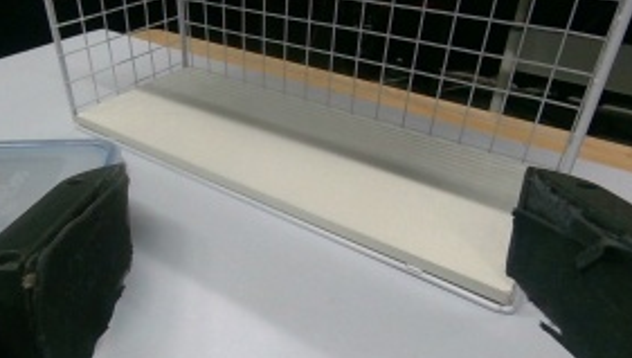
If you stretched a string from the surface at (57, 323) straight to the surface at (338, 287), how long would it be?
24.0 cm

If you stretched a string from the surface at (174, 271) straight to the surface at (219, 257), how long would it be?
3.0 cm

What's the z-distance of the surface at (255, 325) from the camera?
27.0 cm

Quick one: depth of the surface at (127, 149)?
41.7 cm

